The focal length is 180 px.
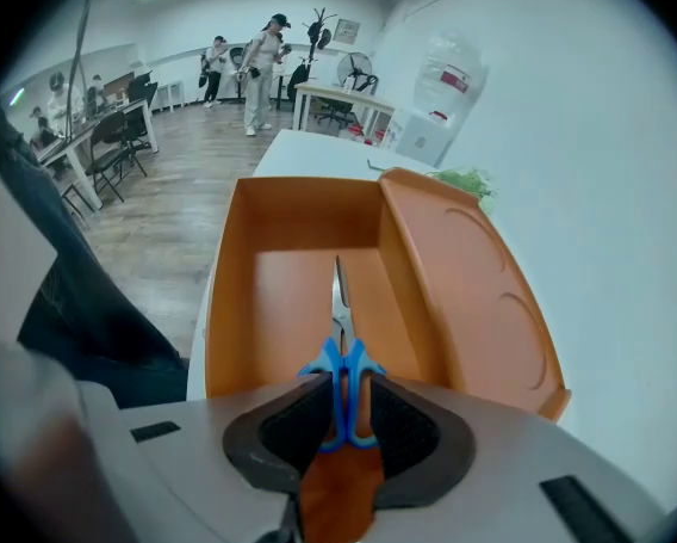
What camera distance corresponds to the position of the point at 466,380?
0.256 feet

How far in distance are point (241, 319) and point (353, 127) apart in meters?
1.753

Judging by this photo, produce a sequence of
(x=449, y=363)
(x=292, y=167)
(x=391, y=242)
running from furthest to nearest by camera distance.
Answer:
(x=292, y=167), (x=391, y=242), (x=449, y=363)

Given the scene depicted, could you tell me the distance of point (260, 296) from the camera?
14.8 centimetres

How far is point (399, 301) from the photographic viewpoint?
0.513 feet

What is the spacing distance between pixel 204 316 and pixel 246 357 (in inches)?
2.03

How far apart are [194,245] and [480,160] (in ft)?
5.258

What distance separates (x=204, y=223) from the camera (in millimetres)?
1041

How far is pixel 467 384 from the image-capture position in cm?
7.7

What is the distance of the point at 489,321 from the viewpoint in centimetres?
10.1

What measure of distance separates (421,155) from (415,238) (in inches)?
44.17

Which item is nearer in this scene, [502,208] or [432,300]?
[432,300]

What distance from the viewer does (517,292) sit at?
12.3 centimetres

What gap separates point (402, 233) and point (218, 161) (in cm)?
206.4

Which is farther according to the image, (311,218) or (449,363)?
(311,218)

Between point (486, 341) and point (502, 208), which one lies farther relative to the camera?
point (502, 208)

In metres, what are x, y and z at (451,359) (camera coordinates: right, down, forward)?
(0.066, 0.051, 0.087)

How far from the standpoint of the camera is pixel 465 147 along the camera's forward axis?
2.366 feet

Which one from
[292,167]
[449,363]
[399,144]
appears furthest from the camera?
[399,144]

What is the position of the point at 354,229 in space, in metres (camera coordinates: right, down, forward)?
(0.018, -0.048, 0.204)

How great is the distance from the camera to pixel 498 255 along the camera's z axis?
145 mm

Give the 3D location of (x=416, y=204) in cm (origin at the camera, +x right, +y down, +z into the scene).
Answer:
(7.4, -6.5, 15.9)

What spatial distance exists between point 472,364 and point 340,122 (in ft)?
12.483
